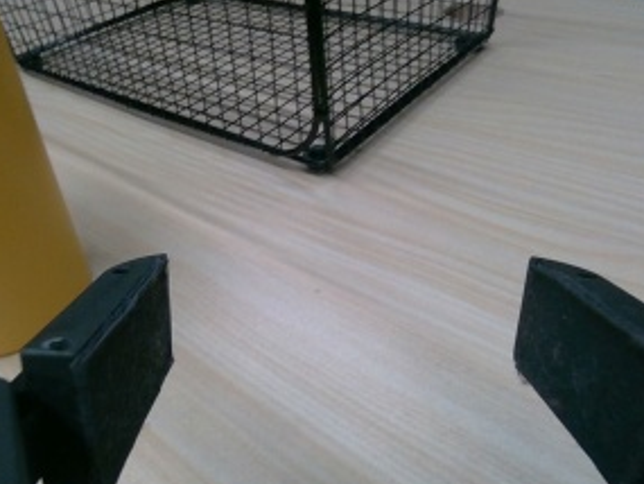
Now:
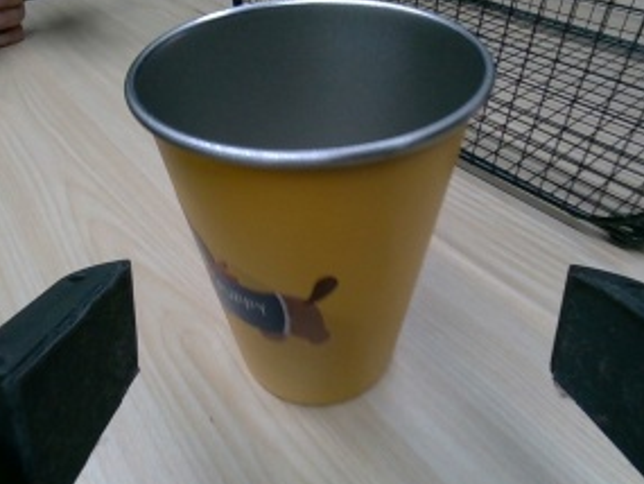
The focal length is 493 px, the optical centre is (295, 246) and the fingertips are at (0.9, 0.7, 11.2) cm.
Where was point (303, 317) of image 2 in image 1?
out of view
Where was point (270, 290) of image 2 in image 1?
out of view
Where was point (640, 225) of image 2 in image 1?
[312, 147]
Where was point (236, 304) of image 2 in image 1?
out of view
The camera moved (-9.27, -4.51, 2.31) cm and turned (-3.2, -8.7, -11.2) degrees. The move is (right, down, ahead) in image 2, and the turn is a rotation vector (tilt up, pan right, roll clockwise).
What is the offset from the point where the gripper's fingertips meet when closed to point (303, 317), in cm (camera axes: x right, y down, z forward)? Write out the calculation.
Same point in image 1: out of view, so can't triangulate
Estimated depth ≈ 13.1 cm
Right of the camera = (x - centre x) × depth / focal length = (303 - 295) × 13.1 / 493 = 0.2 cm
Down from the camera = (y - centre y) × depth / focal length = (317 - 246) × 13.1 / 493 = 1.9 cm
From the fingertips = (right, down, depth) - fingertips = (0.2, 1.9, 13.1) - (0.9, 0.7, 11.2) = (-0.7, 1.2, 1.9) cm
Between the fingers? maybe
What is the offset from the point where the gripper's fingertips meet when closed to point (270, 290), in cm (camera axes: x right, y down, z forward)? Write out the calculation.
Same point in image 1: out of view, so can't triangulate
Estimated depth ≈ 12.3 cm
Right of the camera = (x - centre x) × depth / focal length = (270 - 295) × 12.3 / 493 = -0.6 cm
Down from the camera = (y - centre y) × depth / focal length = (290 - 246) × 12.3 / 493 = 1.1 cm
From the fingertips = (right, down, depth) - fingertips = (-0.6, 1.1, 12.3) - (0.9, 0.7, 11.2) = (-1.5, 0.4, 1.1) cm
Between the fingers? maybe
